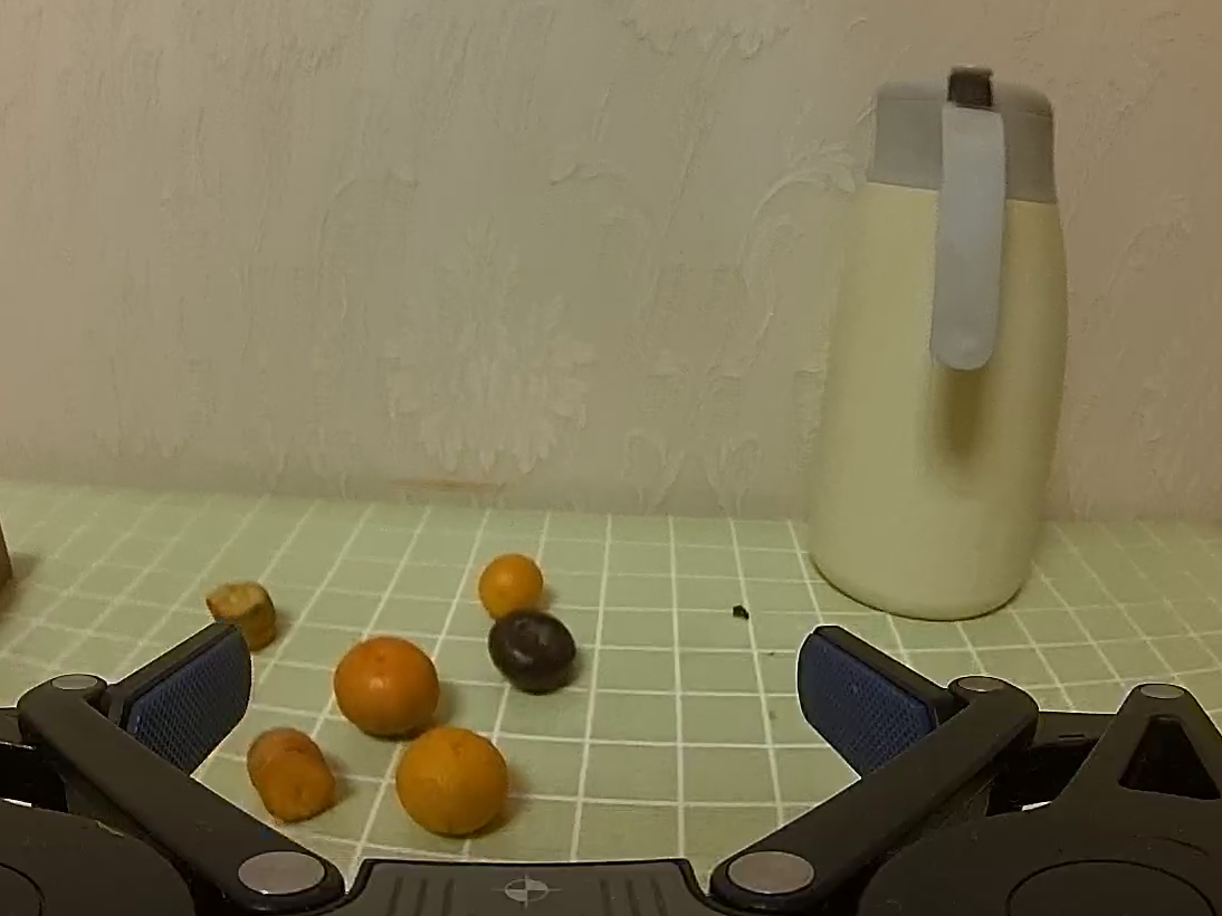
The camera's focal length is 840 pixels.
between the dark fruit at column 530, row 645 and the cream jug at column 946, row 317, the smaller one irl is the dark fruit.
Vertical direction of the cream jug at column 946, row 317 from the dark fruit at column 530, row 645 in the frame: up
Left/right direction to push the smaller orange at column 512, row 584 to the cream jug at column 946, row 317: right.
